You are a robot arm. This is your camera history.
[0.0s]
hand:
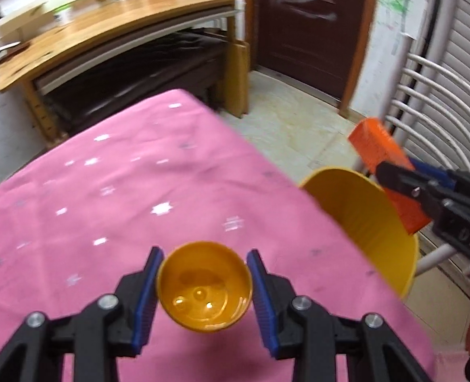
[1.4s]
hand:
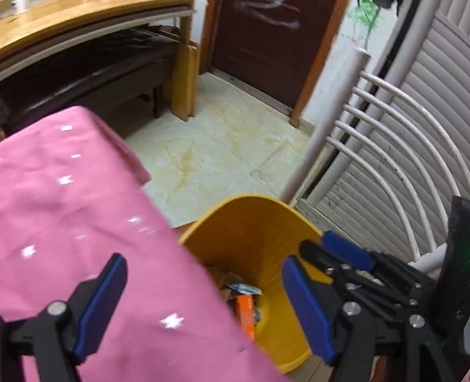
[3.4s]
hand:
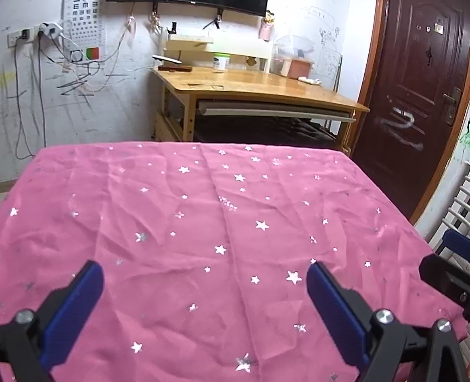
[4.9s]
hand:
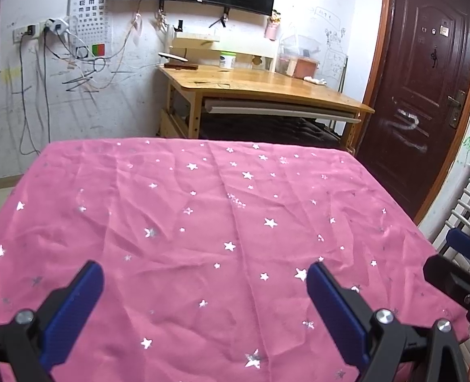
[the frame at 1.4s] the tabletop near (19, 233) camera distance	138 millimetres
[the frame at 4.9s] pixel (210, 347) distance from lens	146 millimetres
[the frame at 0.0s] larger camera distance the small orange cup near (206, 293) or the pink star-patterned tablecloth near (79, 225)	The pink star-patterned tablecloth
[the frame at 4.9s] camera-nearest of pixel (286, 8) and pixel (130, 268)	Pixel (130, 268)
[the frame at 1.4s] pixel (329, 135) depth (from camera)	438 millimetres
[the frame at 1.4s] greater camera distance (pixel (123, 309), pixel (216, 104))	Pixel (216, 104)
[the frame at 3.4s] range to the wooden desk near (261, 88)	1006 millimetres
